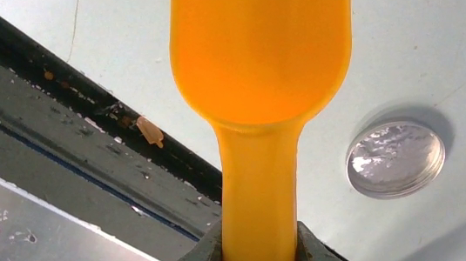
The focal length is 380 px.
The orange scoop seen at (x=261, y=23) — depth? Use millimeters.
101 millimeters
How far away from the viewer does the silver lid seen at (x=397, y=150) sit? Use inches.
13 inches
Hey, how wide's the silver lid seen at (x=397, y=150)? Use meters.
0.09 meters
